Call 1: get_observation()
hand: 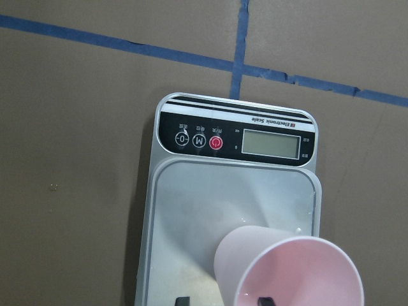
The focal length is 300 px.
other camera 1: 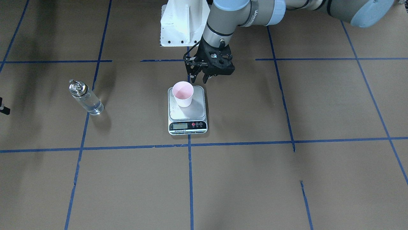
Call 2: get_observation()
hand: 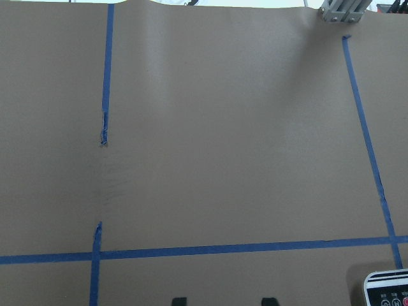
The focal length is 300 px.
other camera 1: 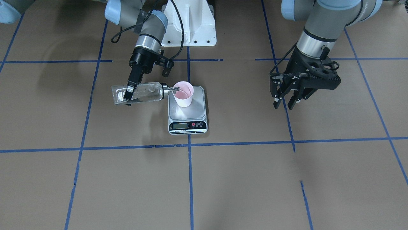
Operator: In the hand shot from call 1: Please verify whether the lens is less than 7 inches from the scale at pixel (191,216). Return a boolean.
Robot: False
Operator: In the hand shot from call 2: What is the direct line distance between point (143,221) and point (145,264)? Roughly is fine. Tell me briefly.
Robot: The Euclidean distance from point (143,221) to point (145,264) measures 2 inches.
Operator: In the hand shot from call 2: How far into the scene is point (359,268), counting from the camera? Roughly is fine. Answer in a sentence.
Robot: As far as I can tell, point (359,268) is 16 inches from the camera.
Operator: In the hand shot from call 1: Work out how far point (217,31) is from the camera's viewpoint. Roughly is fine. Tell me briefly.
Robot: Looking through the camera, point (217,31) is about 11 inches away.
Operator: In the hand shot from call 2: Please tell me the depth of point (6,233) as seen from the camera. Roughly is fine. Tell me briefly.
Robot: Looking through the camera, point (6,233) is about 14 inches away.
